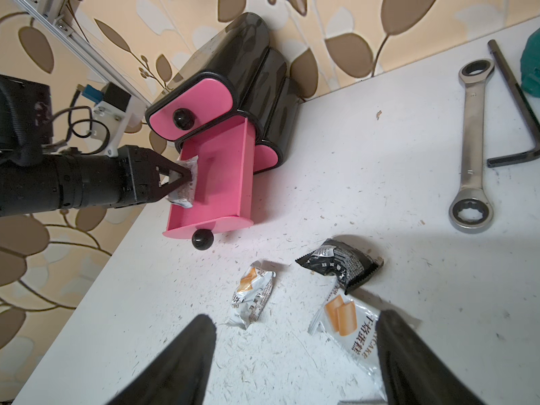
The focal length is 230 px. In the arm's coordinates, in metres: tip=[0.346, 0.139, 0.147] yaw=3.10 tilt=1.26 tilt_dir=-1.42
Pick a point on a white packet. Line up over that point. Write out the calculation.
White packet: pixel (347, 326)
Spot straight below the gripper: (376, 372)
Error right in the picture ≈ -0.017 m
Error up in the picture ≈ 0.032 m
Picture right, in the arm's axes = (cos(yaw), sin(yaw)) = (cos(3.10), sin(3.10)) = (-0.999, 0.042)
Picture up, in the arm's axes = (-sin(yaw), cos(yaw)) = (-0.042, -0.999)
Move = error right × picture right + error up × picture up = -0.017 × (-0.999, 0.042) + 0.032 × (-0.042, -0.999) = (0.016, -0.033) m
Goal = tip + move = (0.346, 0.139) + (0.016, -0.033) = (0.362, 0.106) m
Distance to move = √(0.016² + (-0.033)²) = 0.037 m
Lined up already (within 0.02 m)? 0.037 ≥ 0.02, so no
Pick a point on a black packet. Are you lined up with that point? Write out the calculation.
Black packet: pixel (340, 267)
Spot straight below the gripper: (376, 372)
Error right in the picture ≈ -0.014 m
Error up in the picture ≈ 0.082 m
Picture right, in the arm's axes = (cos(yaw), sin(yaw)) = (cos(3.10), sin(3.10)) = (-0.999, 0.042)
Picture up, in the arm's axes = (-sin(yaw), cos(yaw)) = (-0.042, -0.999)
Move = error right × picture right + error up × picture up = -0.014 × (-0.999, 0.042) + 0.082 × (-0.042, -0.999) = (0.011, -0.083) m
Goal = tip + move = (0.346, 0.139) + (0.011, -0.083) = (0.357, 0.056) m
Distance to move = √(0.011² + (-0.083)²) = 0.084 m
Lined up (within 0.02 m)? 0.084 ≥ 0.02, so no
